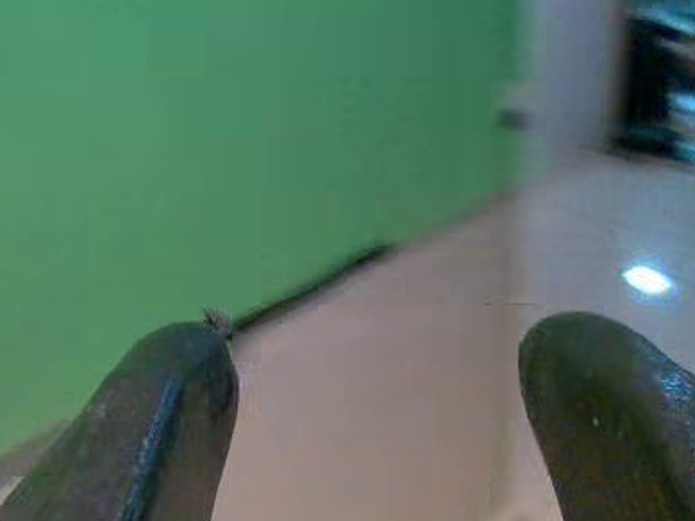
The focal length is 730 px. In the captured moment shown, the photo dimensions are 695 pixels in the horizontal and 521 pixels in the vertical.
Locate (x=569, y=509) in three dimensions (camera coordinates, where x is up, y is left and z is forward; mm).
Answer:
(-31, -27, 90)

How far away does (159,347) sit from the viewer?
84 millimetres

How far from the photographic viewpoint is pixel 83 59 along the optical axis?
37.9cm

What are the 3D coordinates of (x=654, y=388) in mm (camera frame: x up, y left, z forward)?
(-13, -32, 75)

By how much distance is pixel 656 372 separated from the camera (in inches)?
3.08

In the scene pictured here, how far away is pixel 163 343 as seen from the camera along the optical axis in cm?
8.5

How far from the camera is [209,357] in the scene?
0.086 metres

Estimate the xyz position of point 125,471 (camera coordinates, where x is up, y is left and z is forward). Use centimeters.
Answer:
(-1.9, 2.0, 6.4)

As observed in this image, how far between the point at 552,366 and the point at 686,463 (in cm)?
2.6

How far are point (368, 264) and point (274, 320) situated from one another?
10.6 centimetres

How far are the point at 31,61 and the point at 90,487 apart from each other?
0.349 meters

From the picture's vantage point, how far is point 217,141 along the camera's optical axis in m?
0.454

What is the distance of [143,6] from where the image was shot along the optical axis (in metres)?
0.396

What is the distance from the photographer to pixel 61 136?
1.255ft

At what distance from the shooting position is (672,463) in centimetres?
6.7

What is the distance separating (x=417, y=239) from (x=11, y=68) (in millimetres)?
379

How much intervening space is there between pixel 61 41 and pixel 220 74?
101 mm
